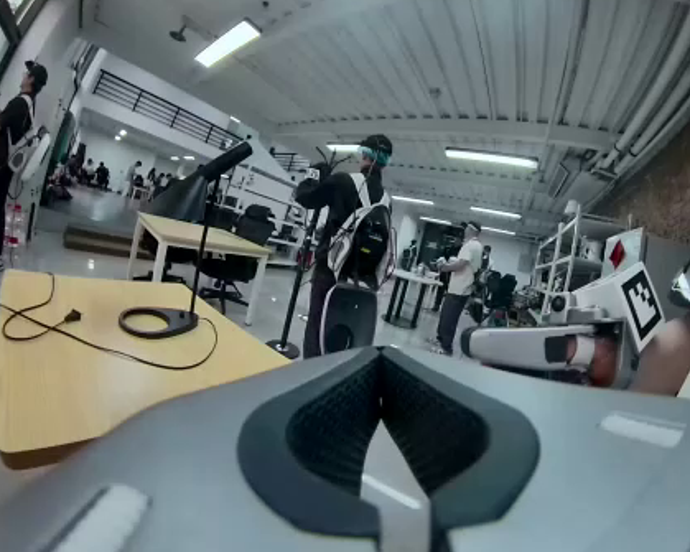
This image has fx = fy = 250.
| the spot at pixel (x=251, y=60) range from camera | 2.33 meters |
| 3D dist the spot at pixel (x=284, y=299) to the spot at pixel (x=508, y=251) | 4.95 meters |
| the spot at pixel (x=312, y=322) / the spot at pixel (x=547, y=139) distance | 2.94 meters |
| camera depth of the spot at pixel (x=284, y=299) | 3.50 meters |
| the spot at pixel (x=547, y=139) farther than the spot at pixel (x=312, y=322) by | 0.45 meters |
| depth to the spot at pixel (x=425, y=25) | 1.28 meters |
| range to the spot at pixel (x=435, y=332) | 3.80 meters |
